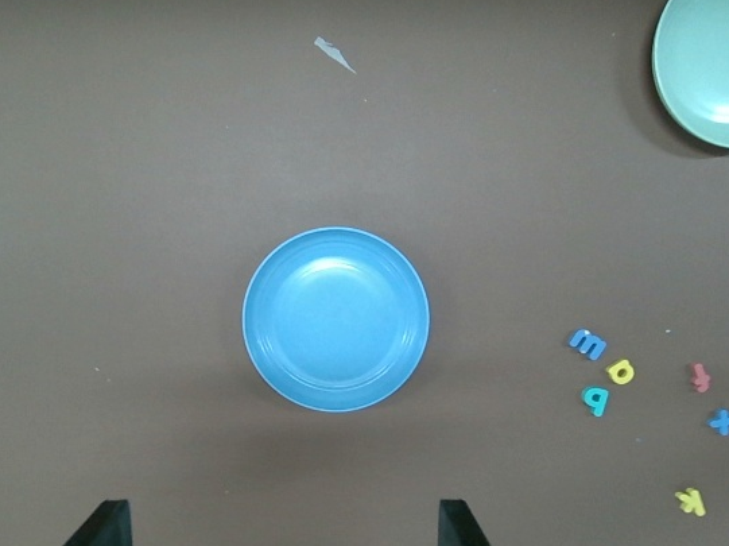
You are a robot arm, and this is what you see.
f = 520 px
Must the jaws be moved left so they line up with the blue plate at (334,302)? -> no
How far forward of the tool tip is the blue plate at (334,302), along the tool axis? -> roughly 405mm
